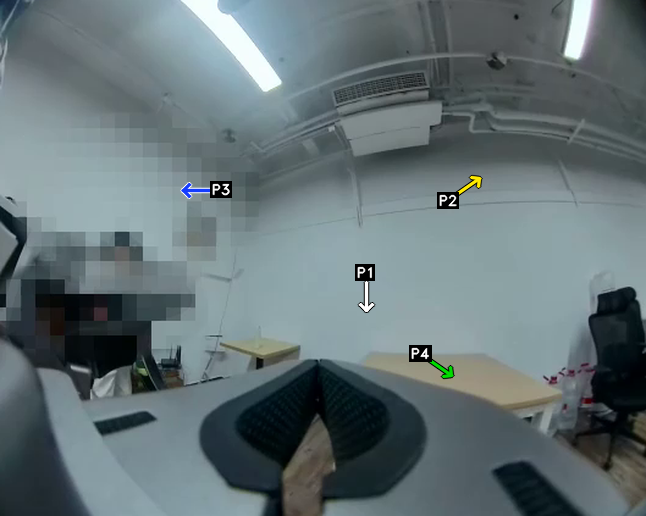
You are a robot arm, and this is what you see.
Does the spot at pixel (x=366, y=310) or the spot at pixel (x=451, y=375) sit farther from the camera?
the spot at pixel (x=366, y=310)

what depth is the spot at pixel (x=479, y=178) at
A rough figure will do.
about 1.4 m

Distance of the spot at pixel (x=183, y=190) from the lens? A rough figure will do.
about 1.7 m

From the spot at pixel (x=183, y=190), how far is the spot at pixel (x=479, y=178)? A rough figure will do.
about 2.9 m

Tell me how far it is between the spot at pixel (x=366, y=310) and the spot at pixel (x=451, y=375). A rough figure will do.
about 0.8 m

